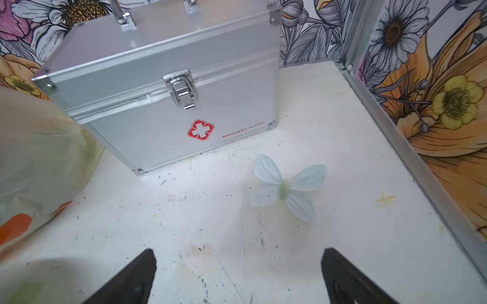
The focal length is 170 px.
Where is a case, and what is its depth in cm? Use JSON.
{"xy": [162, 86], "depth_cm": 19.3}
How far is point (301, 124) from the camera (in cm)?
30.2
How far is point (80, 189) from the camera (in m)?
0.284
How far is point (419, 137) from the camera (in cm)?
29.0
